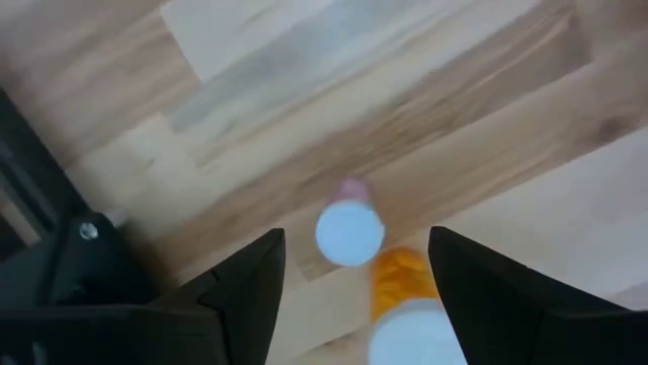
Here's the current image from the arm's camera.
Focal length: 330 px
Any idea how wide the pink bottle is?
2.6 centimeters

